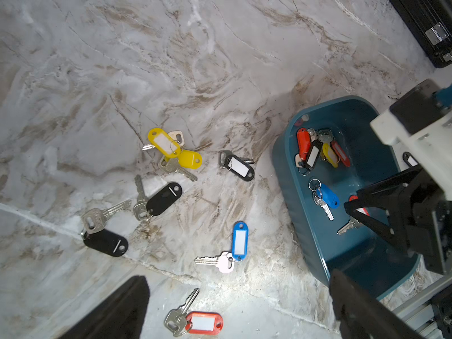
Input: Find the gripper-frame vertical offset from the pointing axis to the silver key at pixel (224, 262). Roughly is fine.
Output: It's 5 inches down.
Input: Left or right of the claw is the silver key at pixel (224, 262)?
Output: My answer: left.
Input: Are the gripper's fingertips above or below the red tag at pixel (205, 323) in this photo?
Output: In the photo, the gripper's fingertips are above the red tag at pixel (205, 323).
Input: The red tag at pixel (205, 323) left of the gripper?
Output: Yes
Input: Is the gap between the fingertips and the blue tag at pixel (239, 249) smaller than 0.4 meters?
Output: Yes
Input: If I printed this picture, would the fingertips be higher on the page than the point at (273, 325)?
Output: Yes.
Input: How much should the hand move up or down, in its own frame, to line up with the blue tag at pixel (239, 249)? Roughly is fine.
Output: You'd move 4 inches down.
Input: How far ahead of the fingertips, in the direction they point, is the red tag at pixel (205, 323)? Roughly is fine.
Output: 3 inches from the fingertips.
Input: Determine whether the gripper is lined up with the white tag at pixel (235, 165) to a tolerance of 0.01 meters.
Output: No
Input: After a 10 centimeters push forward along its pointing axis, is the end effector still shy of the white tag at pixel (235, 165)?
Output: Yes
